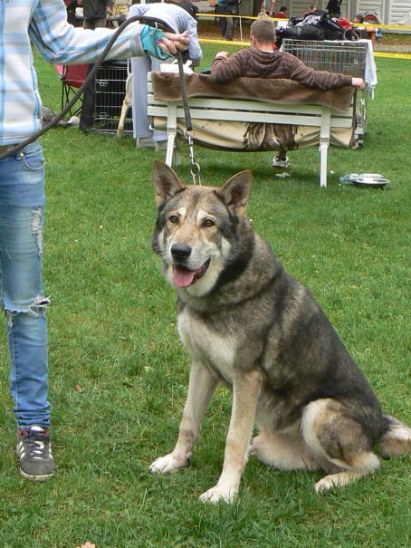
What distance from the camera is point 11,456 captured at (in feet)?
12.9

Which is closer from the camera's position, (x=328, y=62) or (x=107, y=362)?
(x=107, y=362)

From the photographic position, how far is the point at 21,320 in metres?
3.68

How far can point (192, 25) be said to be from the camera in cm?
506

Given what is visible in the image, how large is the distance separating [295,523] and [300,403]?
1.49 feet

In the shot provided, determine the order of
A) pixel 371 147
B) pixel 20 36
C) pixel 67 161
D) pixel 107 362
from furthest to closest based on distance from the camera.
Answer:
pixel 371 147, pixel 67 161, pixel 107 362, pixel 20 36

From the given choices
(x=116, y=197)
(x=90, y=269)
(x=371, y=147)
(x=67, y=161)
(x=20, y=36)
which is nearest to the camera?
(x=20, y=36)

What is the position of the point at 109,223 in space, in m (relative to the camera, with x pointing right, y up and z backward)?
(-0.75, 0.39, -7.49)

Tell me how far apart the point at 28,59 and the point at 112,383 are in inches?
70.6

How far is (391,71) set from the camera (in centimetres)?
2275

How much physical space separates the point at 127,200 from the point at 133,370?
3614mm

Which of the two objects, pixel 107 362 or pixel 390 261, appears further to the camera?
pixel 390 261

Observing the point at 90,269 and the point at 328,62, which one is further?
the point at 328,62

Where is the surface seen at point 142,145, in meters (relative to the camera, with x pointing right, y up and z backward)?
(-0.71, 1.46, -10.89)

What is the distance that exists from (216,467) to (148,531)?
0.56 m

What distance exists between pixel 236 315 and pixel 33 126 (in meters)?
1.02

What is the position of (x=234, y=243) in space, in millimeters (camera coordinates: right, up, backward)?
(106, 115, -3571)

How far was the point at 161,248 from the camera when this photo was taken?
11.6 feet

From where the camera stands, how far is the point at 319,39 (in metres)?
14.6

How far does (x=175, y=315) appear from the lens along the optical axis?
5542 millimetres

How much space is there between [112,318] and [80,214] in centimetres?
242

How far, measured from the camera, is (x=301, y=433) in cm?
384

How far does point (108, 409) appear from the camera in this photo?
4.43 meters
